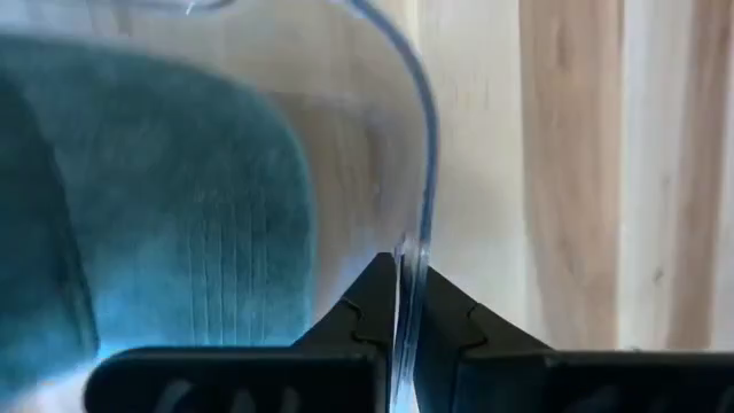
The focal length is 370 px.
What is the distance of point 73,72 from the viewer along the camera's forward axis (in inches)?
6.70

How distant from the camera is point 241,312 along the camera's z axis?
0.611 ft

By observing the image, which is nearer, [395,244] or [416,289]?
[416,289]

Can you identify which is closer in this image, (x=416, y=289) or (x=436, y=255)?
(x=416, y=289)

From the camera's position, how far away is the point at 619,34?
164 mm

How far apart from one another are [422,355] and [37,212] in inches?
7.68

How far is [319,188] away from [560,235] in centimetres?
12.0

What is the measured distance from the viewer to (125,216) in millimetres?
179

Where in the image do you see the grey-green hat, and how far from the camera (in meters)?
(173, 230), 0.180 meters

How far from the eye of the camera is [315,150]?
0.183 meters

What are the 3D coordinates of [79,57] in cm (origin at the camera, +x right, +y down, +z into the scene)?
(-13.5, -7.1, 17.0)

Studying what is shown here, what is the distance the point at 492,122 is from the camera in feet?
0.573

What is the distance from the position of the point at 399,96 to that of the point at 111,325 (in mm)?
183

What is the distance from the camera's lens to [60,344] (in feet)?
0.604

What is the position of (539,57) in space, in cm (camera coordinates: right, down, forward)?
(7.8, -7.0, 16.8)

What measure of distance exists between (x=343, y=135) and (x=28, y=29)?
0.164 metres

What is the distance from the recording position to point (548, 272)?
0.603 feet
